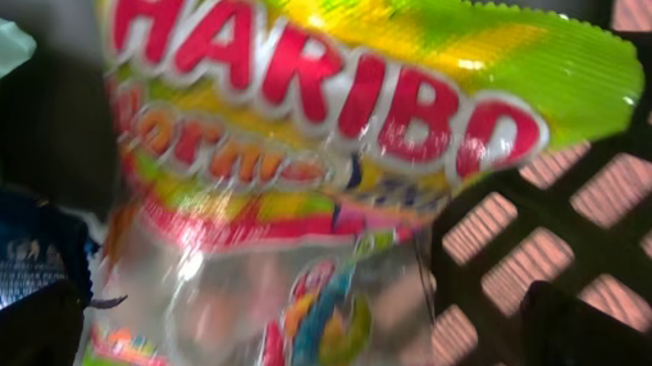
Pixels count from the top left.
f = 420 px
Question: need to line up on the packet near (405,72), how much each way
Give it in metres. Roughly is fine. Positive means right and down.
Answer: 0.04, -0.04

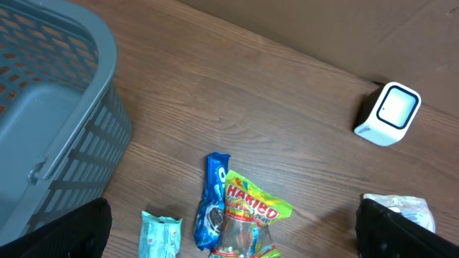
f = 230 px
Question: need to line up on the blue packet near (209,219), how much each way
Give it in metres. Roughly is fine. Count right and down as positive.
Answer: -0.04, 0.27

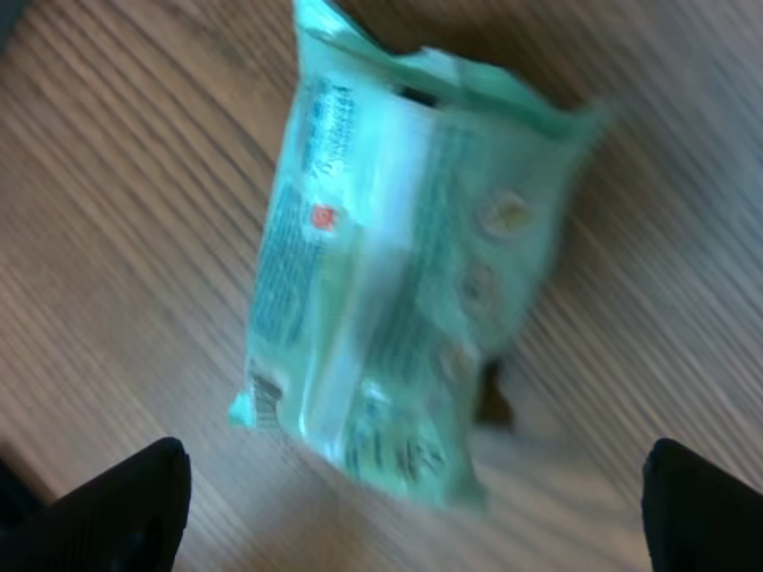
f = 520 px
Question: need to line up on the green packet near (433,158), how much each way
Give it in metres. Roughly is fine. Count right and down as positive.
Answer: 0.01, -0.05

